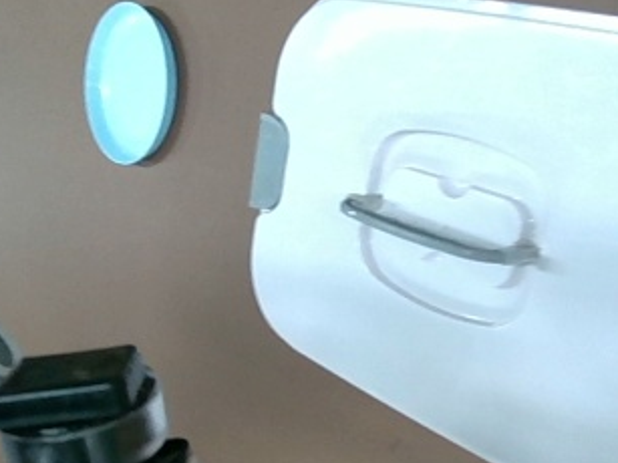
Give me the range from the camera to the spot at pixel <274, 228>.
20.8 in
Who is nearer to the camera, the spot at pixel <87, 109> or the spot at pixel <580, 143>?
the spot at pixel <580, 143>
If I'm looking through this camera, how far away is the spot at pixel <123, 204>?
39.7 in
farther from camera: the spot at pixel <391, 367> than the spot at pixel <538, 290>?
yes
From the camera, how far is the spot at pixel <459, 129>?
16.5 in
